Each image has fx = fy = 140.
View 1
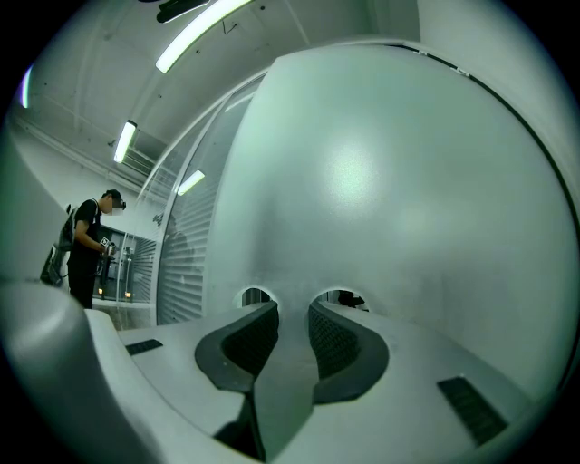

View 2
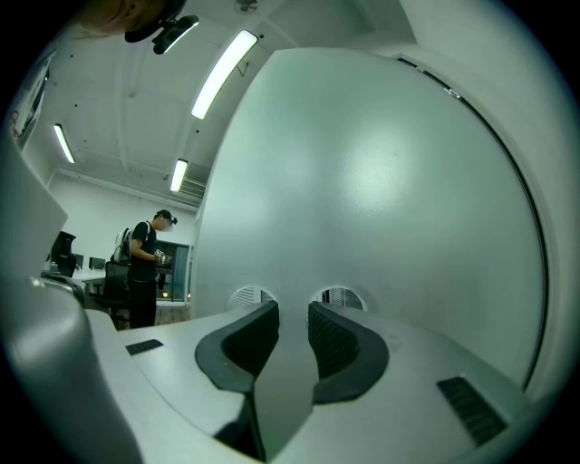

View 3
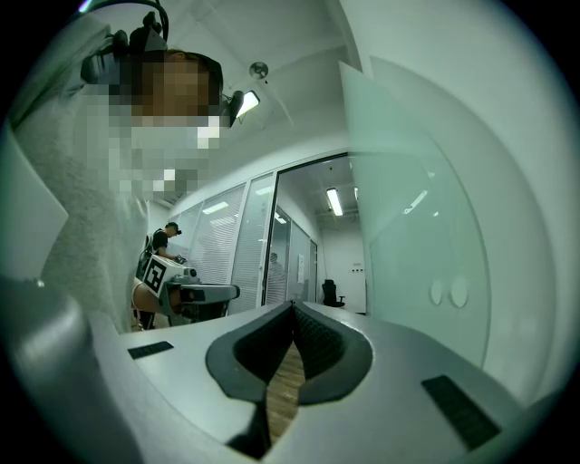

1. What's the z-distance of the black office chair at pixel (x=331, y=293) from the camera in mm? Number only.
3801
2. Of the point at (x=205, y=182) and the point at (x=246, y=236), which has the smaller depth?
point at (x=246, y=236)
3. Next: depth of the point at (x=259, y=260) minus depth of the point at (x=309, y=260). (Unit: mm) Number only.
-2406
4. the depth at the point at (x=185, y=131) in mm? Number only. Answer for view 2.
1973
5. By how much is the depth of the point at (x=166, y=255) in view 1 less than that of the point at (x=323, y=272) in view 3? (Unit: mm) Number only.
3892
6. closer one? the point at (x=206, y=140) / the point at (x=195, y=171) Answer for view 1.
point at (x=195, y=171)
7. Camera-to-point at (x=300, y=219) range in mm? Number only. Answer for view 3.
3479
